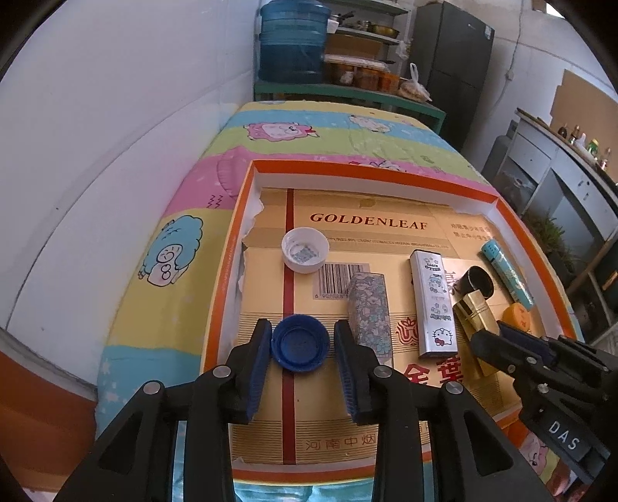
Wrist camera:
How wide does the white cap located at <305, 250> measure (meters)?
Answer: Width-wise, the white cap located at <305, 250> comes in at 0.031m.
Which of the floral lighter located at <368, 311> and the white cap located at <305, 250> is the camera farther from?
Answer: Seen from the camera, of the floral lighter located at <368, 311> and the white cap located at <305, 250> the further one is the white cap.
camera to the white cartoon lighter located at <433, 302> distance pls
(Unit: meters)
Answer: From the lens, the white cartoon lighter located at <433, 302> is about 0.138m away.
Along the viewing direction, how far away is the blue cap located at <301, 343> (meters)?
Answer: From the viewpoint of this photo, the blue cap located at <301, 343> is 0.120m away.
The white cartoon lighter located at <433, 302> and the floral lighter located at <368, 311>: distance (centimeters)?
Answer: The straight-line distance between the white cartoon lighter located at <433, 302> and the floral lighter located at <368, 311> is 5.1cm.
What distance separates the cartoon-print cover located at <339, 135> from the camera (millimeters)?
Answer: The cartoon-print cover located at <339, 135> sits 351mm from the camera.
